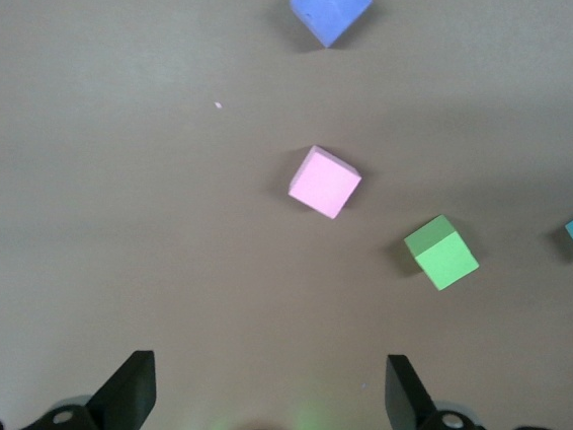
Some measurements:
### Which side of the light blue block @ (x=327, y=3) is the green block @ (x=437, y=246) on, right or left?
right

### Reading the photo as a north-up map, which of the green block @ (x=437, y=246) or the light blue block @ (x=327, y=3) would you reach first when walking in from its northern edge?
the light blue block

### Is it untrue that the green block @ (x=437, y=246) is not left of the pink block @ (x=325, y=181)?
no

